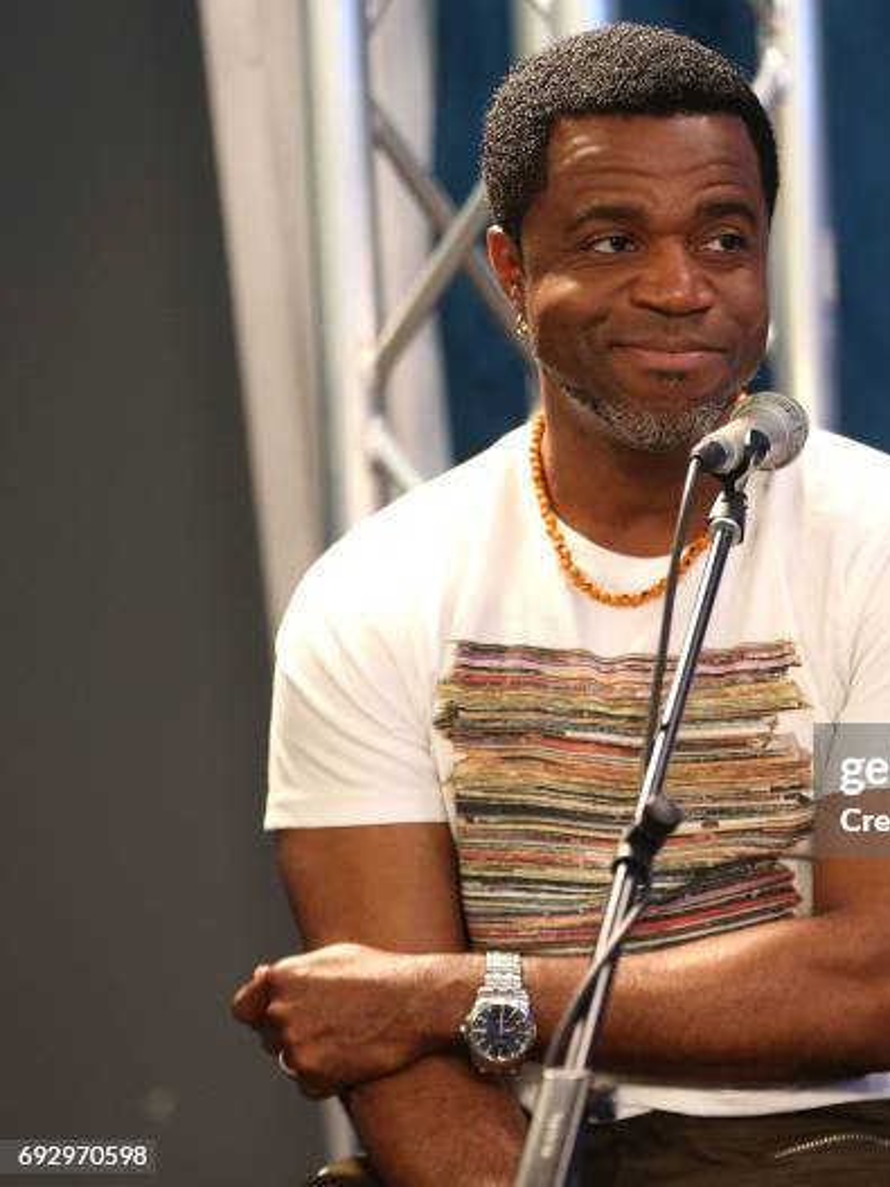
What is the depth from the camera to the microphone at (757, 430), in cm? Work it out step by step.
Edge pixels: (716, 477), (796, 400)
True size across the line of sight ≈ 5.4 cm
Size in the image = √((796 − 716)² + (477 − 400)²) = 111 px
Focal length ≈ 6050 px
Distance = focal length × true size / size in the image = 6050 × 5.4 / 111 = 294.3 cm
